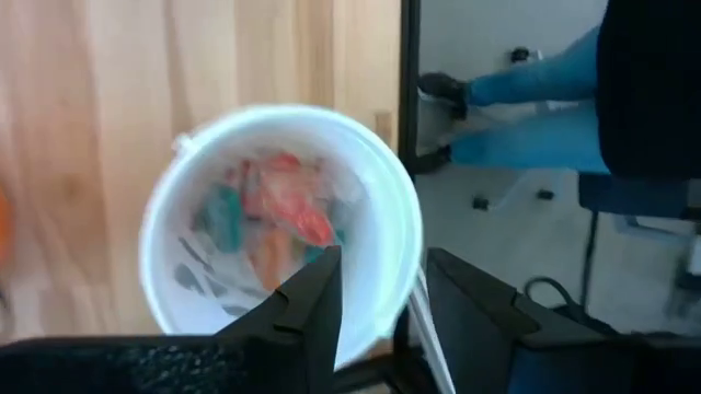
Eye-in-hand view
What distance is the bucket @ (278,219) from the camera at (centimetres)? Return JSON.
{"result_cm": 23.7}
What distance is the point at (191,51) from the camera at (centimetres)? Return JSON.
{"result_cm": 24.9}
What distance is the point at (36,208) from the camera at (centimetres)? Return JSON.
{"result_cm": 22.6}
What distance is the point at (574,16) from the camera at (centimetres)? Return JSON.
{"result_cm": 149.0}
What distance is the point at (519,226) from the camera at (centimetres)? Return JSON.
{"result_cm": 157.9}
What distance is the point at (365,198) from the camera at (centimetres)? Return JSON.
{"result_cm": 24.0}
